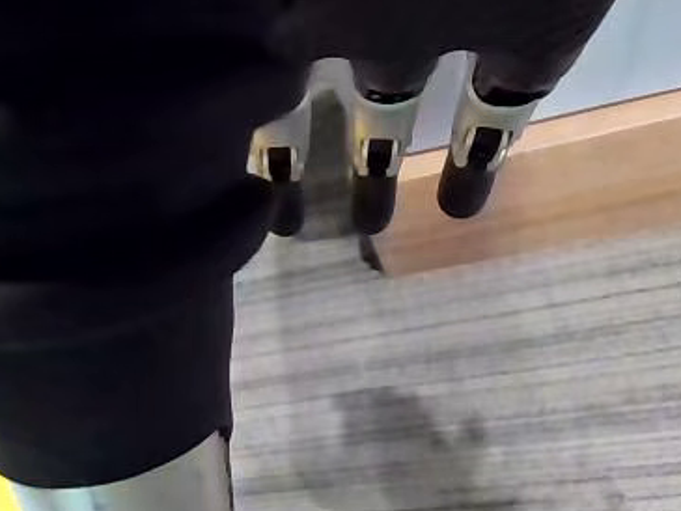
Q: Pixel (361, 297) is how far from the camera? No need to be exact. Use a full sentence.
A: The distance between the lens and pixel (361, 297) is 64 cm.
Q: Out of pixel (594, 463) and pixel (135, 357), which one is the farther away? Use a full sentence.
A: Comparing pixel (135, 357) and pixel (594, 463), the more distant object is pixel (594, 463).
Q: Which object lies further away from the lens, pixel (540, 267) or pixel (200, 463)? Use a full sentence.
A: Of pixel (540, 267) and pixel (200, 463), the one with the larger depth is pixel (540, 267).
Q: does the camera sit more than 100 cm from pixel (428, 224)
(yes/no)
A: no
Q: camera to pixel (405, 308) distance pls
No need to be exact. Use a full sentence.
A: From where the picture was taken, pixel (405, 308) is about 62 cm away.
